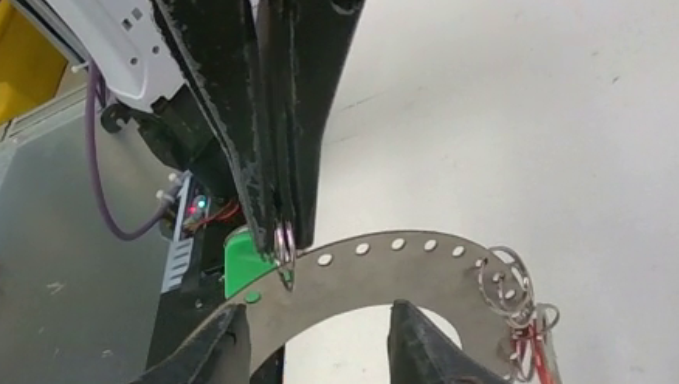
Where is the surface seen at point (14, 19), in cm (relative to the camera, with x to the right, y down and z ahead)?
(-134.8, -71.4, 278.5)

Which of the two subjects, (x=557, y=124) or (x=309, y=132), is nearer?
(x=309, y=132)

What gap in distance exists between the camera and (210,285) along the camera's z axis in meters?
0.567

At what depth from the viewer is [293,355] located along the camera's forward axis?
1.590 feet

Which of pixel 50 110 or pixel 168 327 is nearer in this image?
pixel 168 327

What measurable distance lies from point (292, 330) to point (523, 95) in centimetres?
39.0

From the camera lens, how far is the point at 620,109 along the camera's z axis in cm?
48.5

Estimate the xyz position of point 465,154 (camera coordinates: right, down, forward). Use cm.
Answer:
(9.8, -2.9, 52.9)

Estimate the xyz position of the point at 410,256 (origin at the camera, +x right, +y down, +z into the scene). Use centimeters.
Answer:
(2.2, 2.0, 20.7)

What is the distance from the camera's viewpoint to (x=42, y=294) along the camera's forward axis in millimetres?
687

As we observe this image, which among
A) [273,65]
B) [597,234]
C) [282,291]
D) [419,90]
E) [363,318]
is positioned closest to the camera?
[273,65]

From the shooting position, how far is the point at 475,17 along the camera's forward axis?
63.0 centimetres

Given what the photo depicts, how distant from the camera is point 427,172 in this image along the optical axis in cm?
53.5

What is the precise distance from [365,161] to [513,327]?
372mm

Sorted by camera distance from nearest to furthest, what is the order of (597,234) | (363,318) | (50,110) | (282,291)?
1. (282,291)
2. (597,234)
3. (363,318)
4. (50,110)

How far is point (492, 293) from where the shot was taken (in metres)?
0.213

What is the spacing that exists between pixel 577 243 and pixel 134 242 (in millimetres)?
431

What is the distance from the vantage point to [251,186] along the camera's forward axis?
0.579 feet

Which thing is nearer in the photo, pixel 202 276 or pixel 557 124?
pixel 557 124

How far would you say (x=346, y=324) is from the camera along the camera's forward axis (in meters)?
0.479

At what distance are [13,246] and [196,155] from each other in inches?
12.62

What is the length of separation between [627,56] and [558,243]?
0.557 feet
